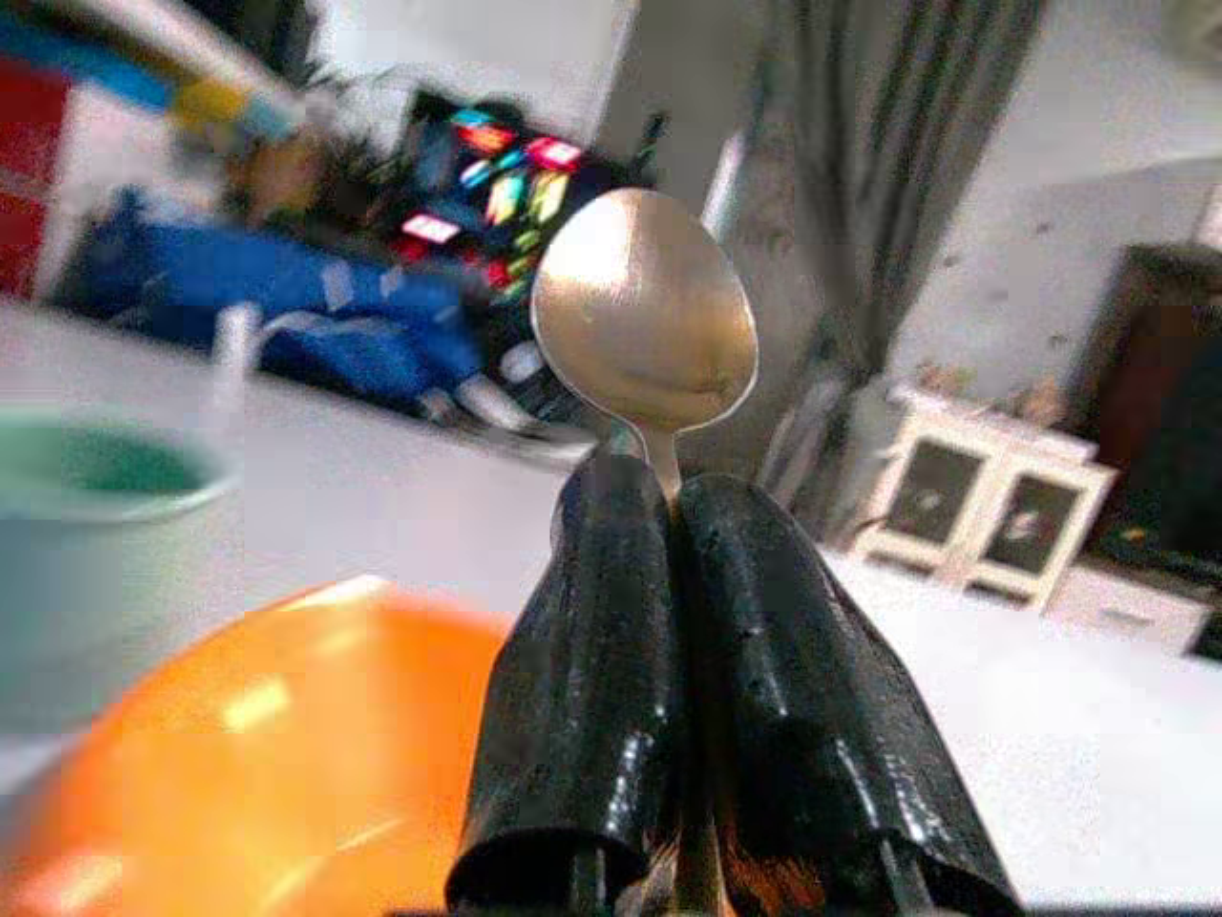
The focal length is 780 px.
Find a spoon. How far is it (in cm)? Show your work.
Pixel: (648, 331)
Edges: (564, 228), (732, 411)
Apparent size = √((732 − 564)² + (411 − 228)²) = 248 px
Real size ≈ 4.3 cm
Distance from the camera = focal length × real size ÷ apparent size = 780 × 4.3 ÷ 248 = 13.5 cm
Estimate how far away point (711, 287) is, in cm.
13.5
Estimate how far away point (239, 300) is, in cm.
71.9
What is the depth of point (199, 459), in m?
0.27
